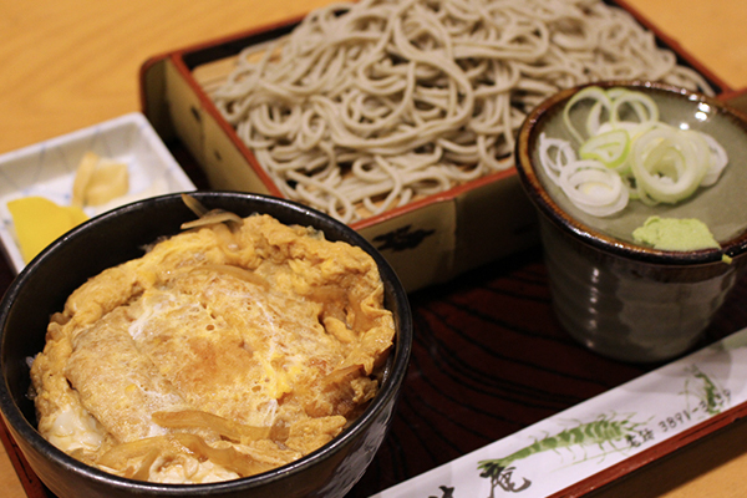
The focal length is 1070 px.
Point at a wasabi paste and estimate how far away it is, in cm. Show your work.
Pixel: (675, 234)
Edges: (633, 232), (715, 239)
Size in the image = √((715 − 633)² + (239 − 232)²) = 82 px
Actual size ≈ 3.0 cm
Depth = focal length × actual size ÷ size in the image = 1070 × 3.0 ÷ 82 = 39.1 cm
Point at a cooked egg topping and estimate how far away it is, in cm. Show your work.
Pixel: (213, 352)
Edges: (39, 407), (382, 303)
Size in the image = √((382 − 39)² + (407 − 303)²) = 358 px
Actual size ≈ 11.1 cm
Depth = focal length × actual size ÷ size in the image = 1070 × 11.1 ÷ 358 = 33.2 cm
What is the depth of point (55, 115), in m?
0.522
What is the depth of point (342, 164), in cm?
48.2
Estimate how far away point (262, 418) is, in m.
0.320
